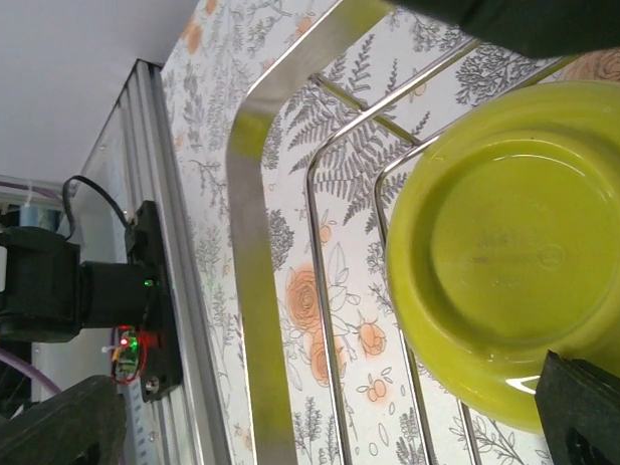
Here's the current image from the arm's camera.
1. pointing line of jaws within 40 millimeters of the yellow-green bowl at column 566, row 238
No
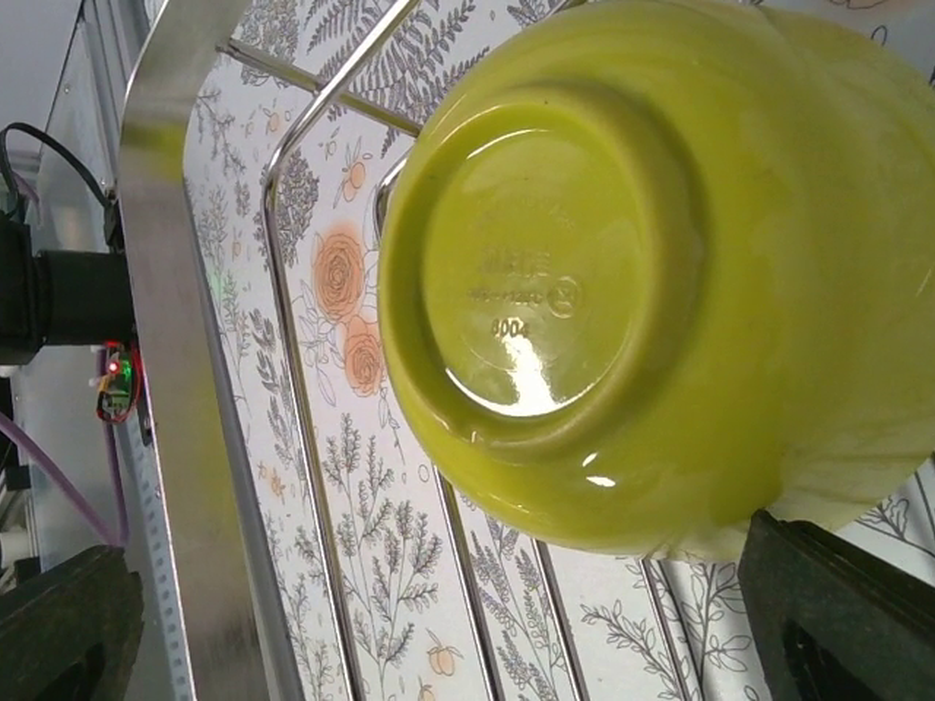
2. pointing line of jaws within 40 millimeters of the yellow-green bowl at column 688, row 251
No
